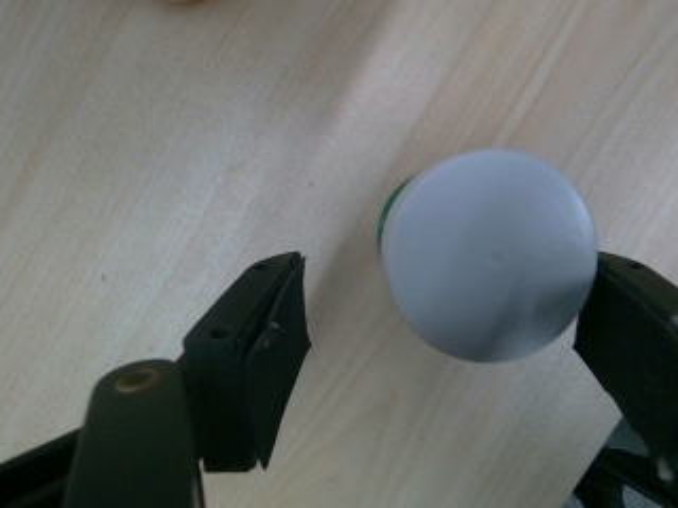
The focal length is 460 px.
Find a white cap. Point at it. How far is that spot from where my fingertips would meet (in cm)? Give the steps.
Where the fingertips would meet: pixel (437, 284), depth ≈ 11.4 cm
White cap: pixel (490, 246), depth ≈ 8.8 cm
Forward = object depth − fingertip depth = 8.8 − 11.4 = -2.6 cm
Right of the fingertips ≈ 0.8 cm
Down from the fingertips ≈ -0.9 cm
Straight-line distance = √(forward² + right² + down²) = √((-2.6)² + 0.8² + (-0.9)²) = 2.9 cm
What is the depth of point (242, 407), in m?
0.07
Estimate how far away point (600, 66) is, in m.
0.14
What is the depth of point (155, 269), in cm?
13.3
